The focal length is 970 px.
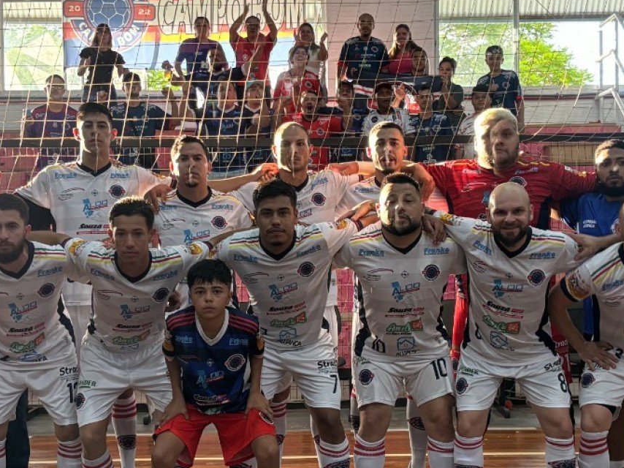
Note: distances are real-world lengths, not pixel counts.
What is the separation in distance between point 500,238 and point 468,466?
119 cm

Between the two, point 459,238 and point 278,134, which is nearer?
point 459,238

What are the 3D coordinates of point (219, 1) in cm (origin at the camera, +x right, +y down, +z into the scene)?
(-141, -357, 1501)

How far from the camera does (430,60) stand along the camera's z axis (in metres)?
15.6

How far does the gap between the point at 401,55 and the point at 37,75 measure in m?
6.78

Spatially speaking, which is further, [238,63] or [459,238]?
[238,63]

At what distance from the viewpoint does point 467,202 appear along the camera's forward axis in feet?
19.0

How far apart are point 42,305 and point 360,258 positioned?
1.71 meters

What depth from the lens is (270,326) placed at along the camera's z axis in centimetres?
528

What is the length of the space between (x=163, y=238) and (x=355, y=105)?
547 centimetres

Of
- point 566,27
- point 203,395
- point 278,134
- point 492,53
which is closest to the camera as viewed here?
point 203,395

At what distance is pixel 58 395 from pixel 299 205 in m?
2.07

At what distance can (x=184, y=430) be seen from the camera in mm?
4885

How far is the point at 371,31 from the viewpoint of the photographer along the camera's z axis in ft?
41.6

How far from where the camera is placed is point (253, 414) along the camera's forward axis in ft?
16.2

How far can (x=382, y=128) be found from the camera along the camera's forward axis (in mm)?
5647

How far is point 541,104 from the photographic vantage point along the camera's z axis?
598 inches

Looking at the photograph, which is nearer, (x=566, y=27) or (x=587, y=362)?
(x=587, y=362)

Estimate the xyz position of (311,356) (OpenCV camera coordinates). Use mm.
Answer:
(0, 659, 5233)

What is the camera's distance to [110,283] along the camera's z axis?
203 inches

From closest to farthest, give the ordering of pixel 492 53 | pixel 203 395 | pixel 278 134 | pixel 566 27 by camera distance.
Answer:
pixel 203 395 → pixel 278 134 → pixel 492 53 → pixel 566 27

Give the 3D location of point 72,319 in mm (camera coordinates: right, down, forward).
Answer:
(-1597, 575, 6546)

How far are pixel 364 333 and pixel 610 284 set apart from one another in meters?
1.35
